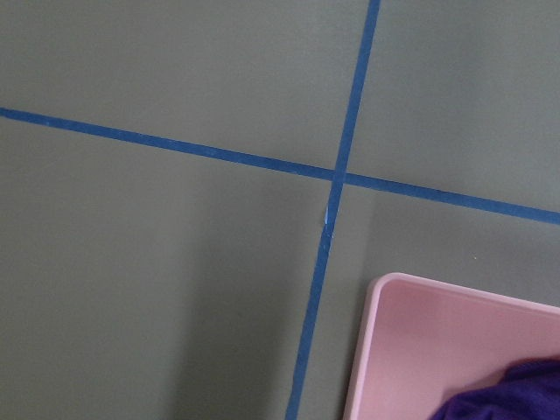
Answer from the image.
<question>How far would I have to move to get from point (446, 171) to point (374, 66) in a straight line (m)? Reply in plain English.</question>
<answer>Point (446, 171) and point (374, 66) sit about 0.115 m from each other.</answer>
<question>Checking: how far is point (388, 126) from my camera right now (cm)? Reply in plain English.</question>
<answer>In camera coordinates, point (388, 126) has a depth of 36.3 cm.</answer>
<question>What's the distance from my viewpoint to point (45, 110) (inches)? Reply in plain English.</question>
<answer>From the viewpoint of this photo, point (45, 110) is 15.7 in away.</answer>
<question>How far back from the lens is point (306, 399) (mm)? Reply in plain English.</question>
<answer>Point (306, 399) appears at a camera distance of 350 mm.</answer>
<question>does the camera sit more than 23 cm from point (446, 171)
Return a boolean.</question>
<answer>true</answer>
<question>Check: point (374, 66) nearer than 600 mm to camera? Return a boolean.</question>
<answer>true</answer>
